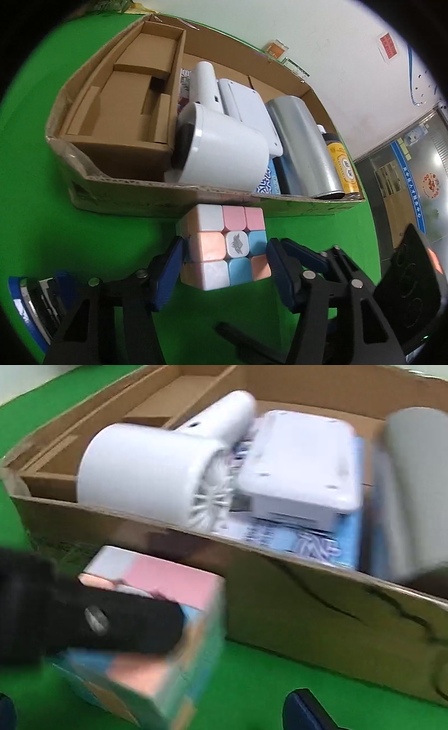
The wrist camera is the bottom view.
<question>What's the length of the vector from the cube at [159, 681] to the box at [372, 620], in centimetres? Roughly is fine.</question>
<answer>Around 9 centimetres.</answer>
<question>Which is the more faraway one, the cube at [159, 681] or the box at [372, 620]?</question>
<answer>The box.</answer>
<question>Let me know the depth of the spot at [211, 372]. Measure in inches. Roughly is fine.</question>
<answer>Around 16 inches.</answer>
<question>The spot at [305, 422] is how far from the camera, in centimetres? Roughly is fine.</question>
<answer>Around 28 centimetres.</answer>
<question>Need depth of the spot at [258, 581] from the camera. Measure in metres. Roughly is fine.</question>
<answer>Around 0.15 metres.</answer>
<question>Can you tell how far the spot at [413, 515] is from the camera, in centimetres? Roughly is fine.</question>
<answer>Around 16 centimetres.</answer>
